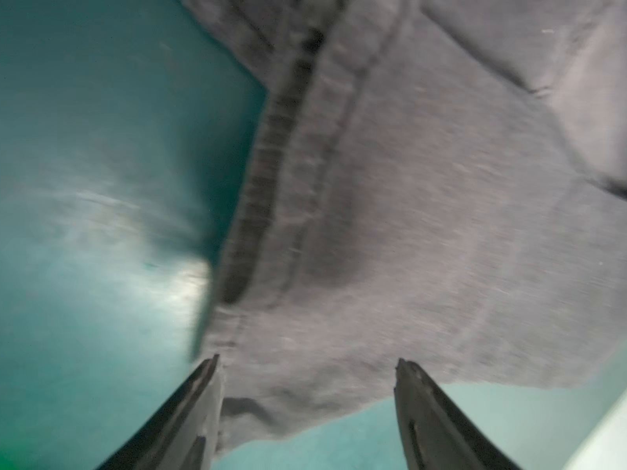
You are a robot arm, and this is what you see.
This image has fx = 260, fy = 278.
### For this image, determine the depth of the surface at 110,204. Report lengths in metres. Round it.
0.10 m

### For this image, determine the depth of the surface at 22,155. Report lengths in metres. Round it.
0.09 m

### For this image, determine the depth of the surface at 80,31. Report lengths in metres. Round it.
0.08 m

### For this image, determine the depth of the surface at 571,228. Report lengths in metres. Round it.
0.18 m

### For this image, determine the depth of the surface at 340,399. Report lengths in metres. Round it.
0.18 m

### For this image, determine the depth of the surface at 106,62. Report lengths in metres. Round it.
0.09 m

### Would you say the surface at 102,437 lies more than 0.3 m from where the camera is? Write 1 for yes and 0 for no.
0

